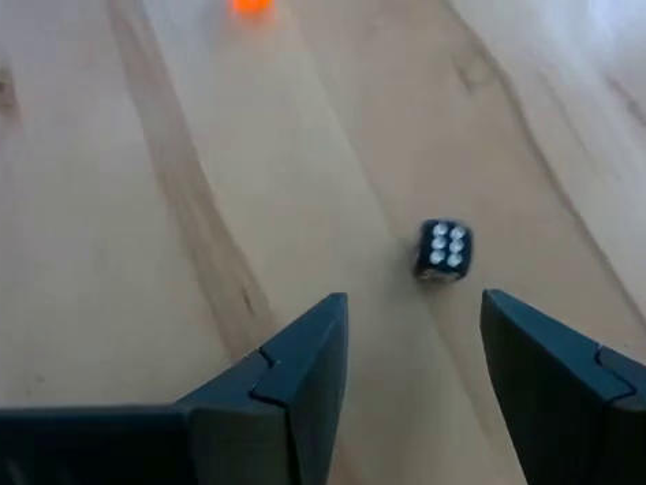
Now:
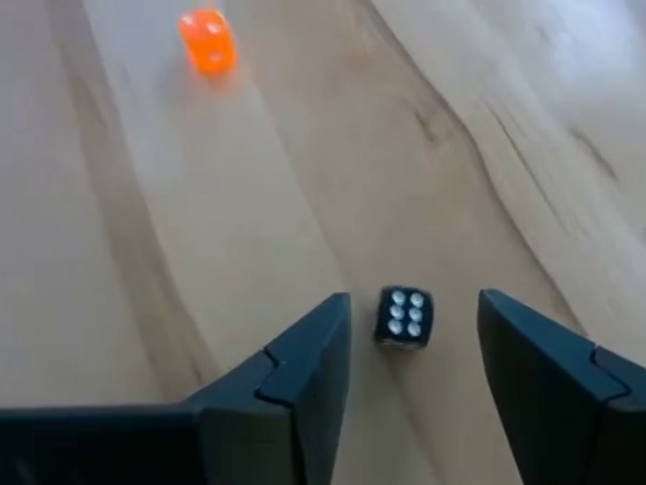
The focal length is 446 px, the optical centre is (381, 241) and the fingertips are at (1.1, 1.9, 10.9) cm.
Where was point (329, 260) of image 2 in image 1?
[371, 198]
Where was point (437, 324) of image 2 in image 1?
[475, 259]
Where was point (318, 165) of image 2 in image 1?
[359, 108]
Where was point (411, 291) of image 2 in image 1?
[453, 224]
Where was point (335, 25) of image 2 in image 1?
out of view
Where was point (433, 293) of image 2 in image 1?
[473, 228]
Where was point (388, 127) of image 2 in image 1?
[427, 72]
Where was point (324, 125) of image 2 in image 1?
[363, 68]
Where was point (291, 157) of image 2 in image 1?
[332, 99]
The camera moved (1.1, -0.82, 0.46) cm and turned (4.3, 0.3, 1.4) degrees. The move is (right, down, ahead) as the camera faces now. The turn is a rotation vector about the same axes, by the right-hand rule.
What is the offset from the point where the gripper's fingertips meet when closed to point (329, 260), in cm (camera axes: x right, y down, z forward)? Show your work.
Match in image 1: (371, 198)
Lens distortion: small
Corrected for the turn = (371, 198) rotated by (-4.3, -0.3, -1.4) degrees = (368, 232)
Disparity in x = 368 - 329 = 39 px
Pixels from centre = 368 - 381 = -13 px
Depth = (focal length * move right - pixels from centre * move ahead) / disparity = (446 * 1.1 - (-13) * 0.46) / 39 = (490.6 - (-5.98)) / 39 = 496.58 / 39 = 12.7 cm
Right of the camera = (x - centre x) * depth / focal length = (329 - 381) * 12.7 / 446 = -1.5 cm
Down from the camera = (y - centre y) * depth / focal length = (260 - 241) * 12.7 / 446 = 0.5 cm
From the fingertips = (right, down, depth) - fingertips = (-1.5, 0.5, 12.7) - (1.1, 1.9, 10.9) = (-2.6, -1.4, 1.8) cm
Between the fingers? no
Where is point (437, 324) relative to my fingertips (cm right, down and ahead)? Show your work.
Match in image 1: (475, 259)
Lens distortion: small
Corrected for the turn = (475, 259) rotated by (-4.3, -0.3, -1.4) degrees = (474, 290)
Disparity in x = 474 - 437 = 37 px
Pixels from centre = 474 - 381 = 93 px
Depth = (focal length * move right - pixels from centre * move ahead) / disparity = (446 * 1.1 - 93 * 0.46) / 37 = (490.6 - 42.78) / 37 = 447.82 / 37 = 12.1 cm
Right of the camera = (x - centre x) * depth / focal length = (437 - 381) * 12.1 / 446 = 1.5 cm
Down from the camera = (y - centre y) * depth / focal length = (324 - 241) * 12.1 / 446 = 2.3 cm
From the fingertips = (right, down, depth) - fingertips = (1.5, 2.3, 12.1) - (1.1, 1.9, 10.9) = (0.4, 0.4, 1.2) cm
Between the fingers? maybe
